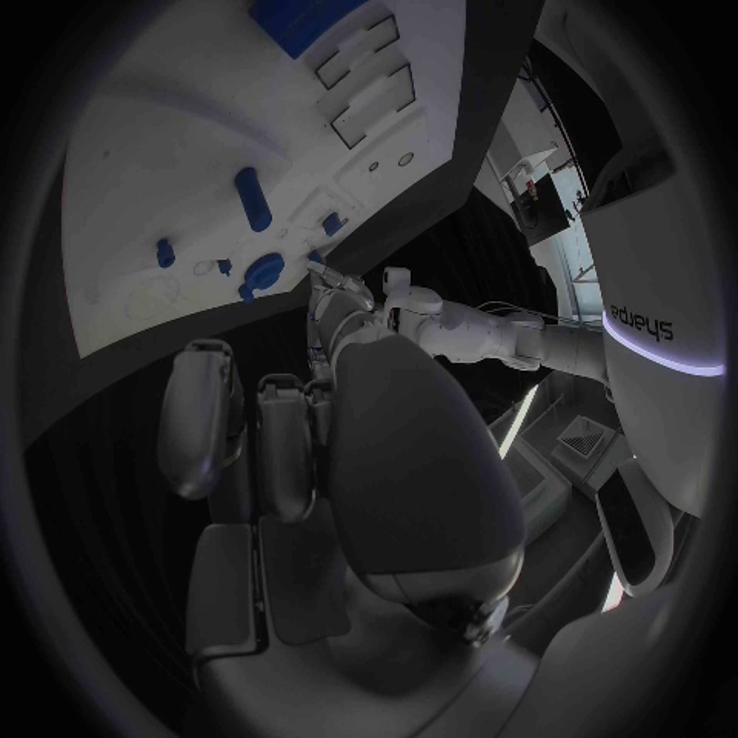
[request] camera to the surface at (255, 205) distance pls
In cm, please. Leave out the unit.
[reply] 11
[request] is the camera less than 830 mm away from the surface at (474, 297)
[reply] No
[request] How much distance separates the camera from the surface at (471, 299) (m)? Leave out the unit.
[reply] 1.13
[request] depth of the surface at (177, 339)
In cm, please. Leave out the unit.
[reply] 25
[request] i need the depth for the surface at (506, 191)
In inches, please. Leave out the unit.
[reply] 44
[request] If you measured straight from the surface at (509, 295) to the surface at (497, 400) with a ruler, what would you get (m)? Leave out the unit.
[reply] 0.59
